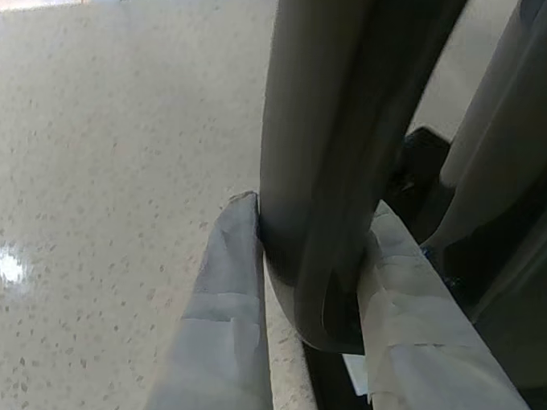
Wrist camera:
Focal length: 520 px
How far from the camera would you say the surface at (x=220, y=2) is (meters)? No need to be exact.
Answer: 0.47 m
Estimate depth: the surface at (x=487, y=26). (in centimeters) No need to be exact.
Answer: 45 cm
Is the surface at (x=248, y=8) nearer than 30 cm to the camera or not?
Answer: no
